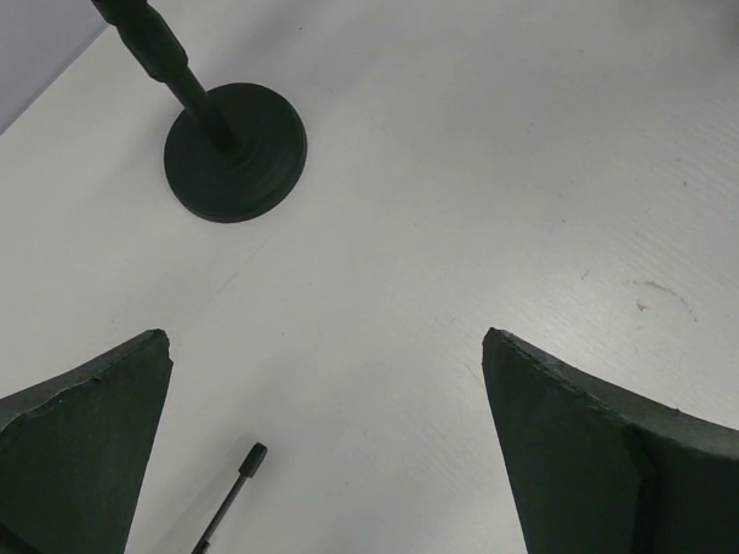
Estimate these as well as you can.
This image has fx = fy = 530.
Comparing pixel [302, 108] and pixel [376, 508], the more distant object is pixel [302, 108].
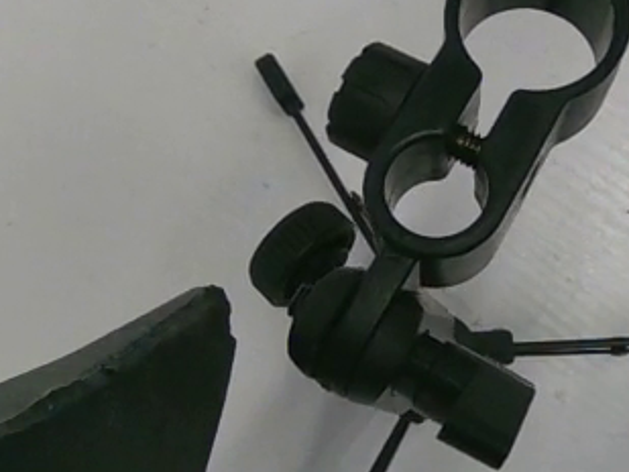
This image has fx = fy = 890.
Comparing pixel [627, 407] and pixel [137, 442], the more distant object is pixel [627, 407].
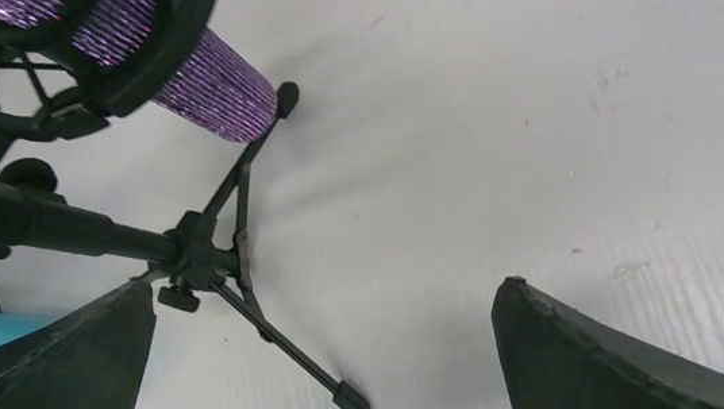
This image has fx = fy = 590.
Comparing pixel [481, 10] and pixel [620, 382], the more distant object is pixel [481, 10].
